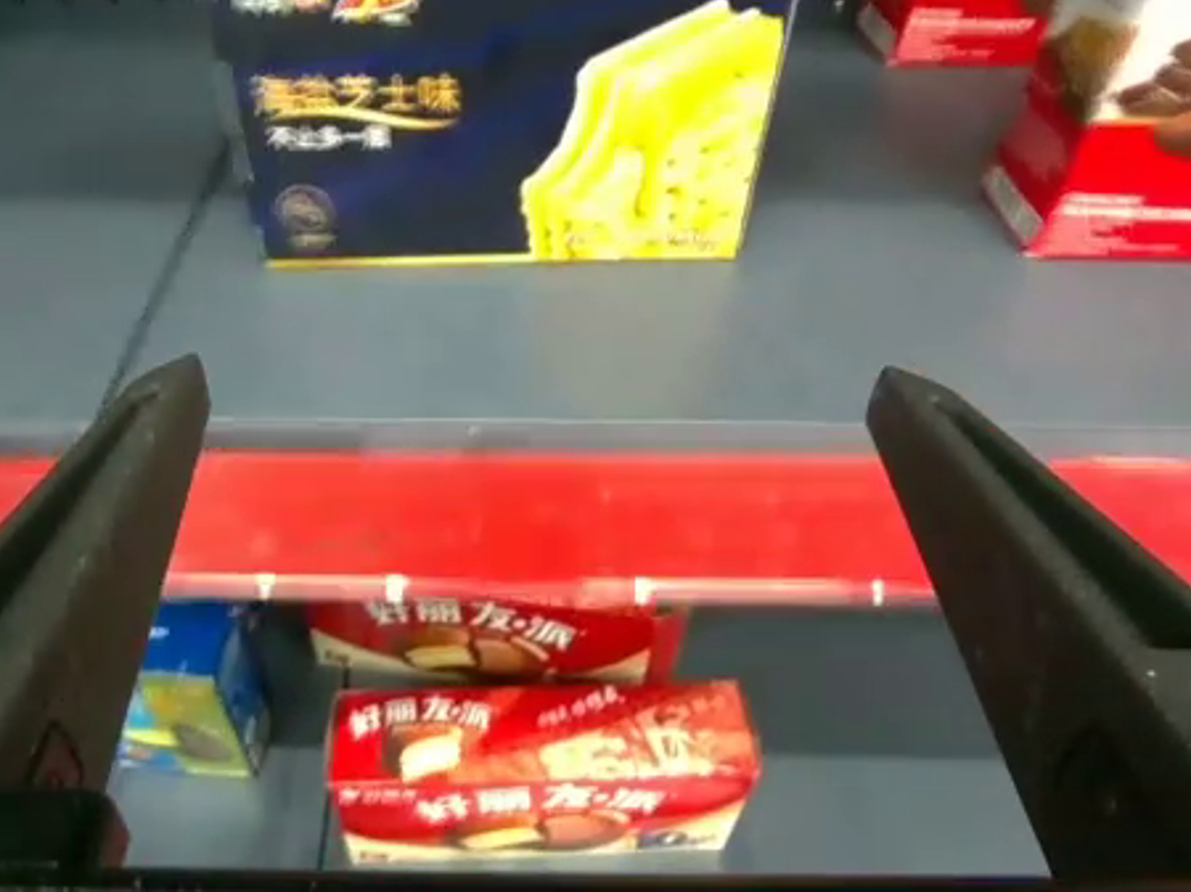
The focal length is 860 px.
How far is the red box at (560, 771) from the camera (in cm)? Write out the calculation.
Actual span ~ 24.1 cm
Edges: (329, 778), (757, 766)
Apparent span = sqrt((757 - 329)**2 + (778 - 766)**2) = 428 px
Depth = focal length * actual span / apparent span = 860 * 24.1 / 428 = 48.4 cm
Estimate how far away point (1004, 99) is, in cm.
38.9
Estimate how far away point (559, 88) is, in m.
0.258
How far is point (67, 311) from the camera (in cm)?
27.8
